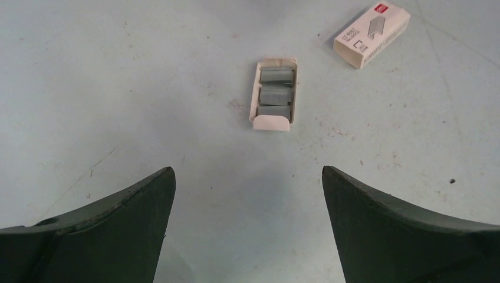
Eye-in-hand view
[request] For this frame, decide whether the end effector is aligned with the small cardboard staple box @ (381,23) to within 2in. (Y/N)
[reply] N.
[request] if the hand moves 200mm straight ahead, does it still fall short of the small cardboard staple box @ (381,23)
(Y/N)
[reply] N.
